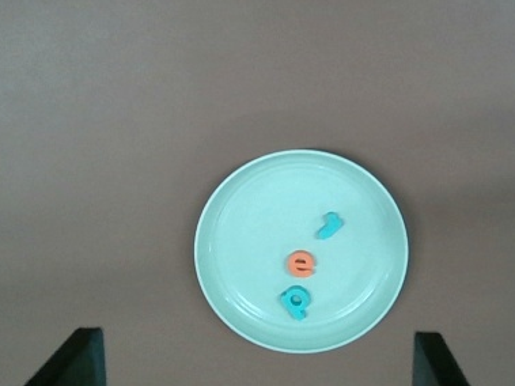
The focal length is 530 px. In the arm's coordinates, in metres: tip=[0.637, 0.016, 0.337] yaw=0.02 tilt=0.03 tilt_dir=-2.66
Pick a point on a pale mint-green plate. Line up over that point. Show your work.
Pale mint-green plate: at (262, 216)
Where the gripper would land: (292, 170)
Error right in the image ≈ -0.029 m
Error up in the image ≈ -0.045 m
Image right, in the arm's axes = (cos(yaw), sin(yaw)) = (cos(0.02), sin(0.02)) = (1.000, 0.020)
Image up, in the arm's axes = (-sin(yaw), cos(yaw)) = (-0.020, 1.000)
Move = error right × image right + error up × image up = -0.029 × (1.000, 0.020) + (-0.045) × (-0.020, 1.000) = (-0.028, -0.046) m
Target = tip + move = (0.637, 0.016) + (-0.028, -0.046) = (0.609, -0.030) m
Length of the move = √((-0.028)² + (-0.046)²) = 0.054 m
Lined up before moving (within 0.02 m)? 0.054 ≥ 0.02, so no
